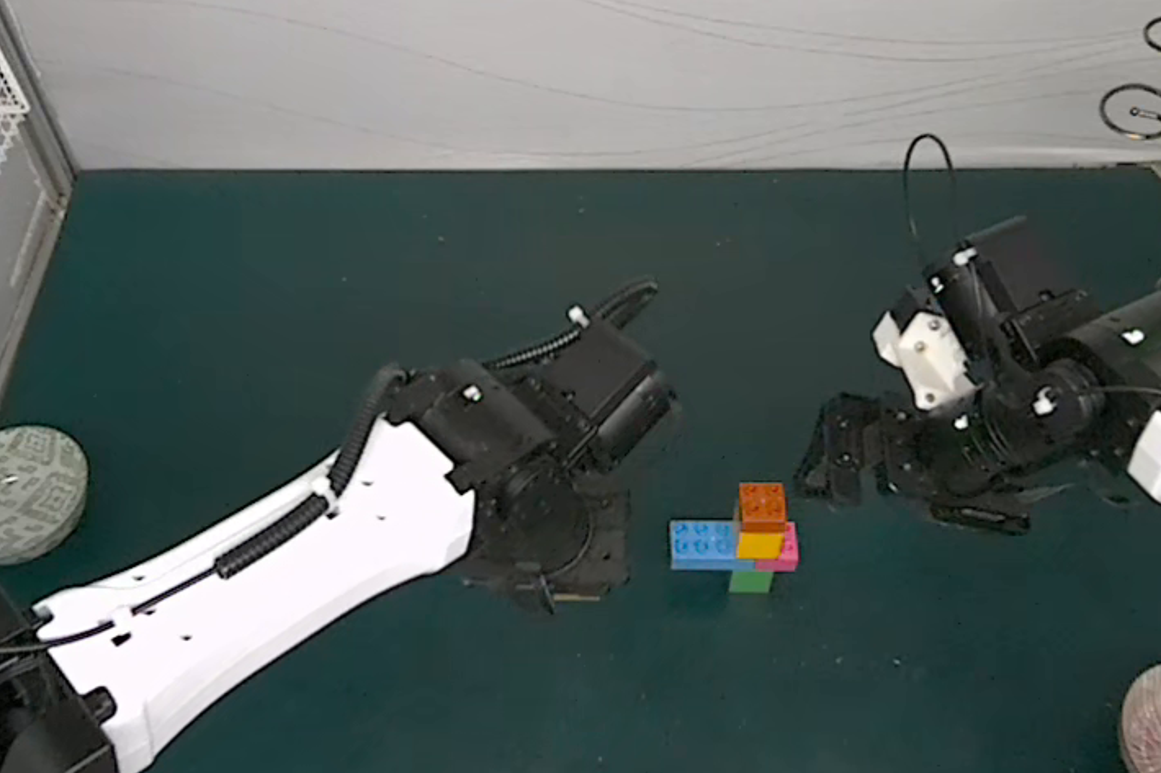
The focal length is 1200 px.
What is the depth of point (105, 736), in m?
0.426
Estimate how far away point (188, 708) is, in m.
0.460
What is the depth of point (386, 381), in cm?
55.9
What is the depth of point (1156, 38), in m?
0.885
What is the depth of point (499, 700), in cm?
88.6
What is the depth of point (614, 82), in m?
1.200
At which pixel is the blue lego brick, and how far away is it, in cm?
(689, 545), 90.7 cm
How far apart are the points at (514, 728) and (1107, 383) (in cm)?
52.3
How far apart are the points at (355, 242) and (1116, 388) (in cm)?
79.9
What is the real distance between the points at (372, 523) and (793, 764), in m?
0.482
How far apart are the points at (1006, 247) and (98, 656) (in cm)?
47.1
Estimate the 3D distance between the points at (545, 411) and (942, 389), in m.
0.257
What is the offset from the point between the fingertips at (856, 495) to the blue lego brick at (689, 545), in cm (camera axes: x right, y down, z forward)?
-10.2, 5.7, 11.1
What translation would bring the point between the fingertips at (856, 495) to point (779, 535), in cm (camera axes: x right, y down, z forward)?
-3.9, 4.2, 7.5
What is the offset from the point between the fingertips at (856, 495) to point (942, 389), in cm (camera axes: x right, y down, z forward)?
3.7, -7.7, -7.0
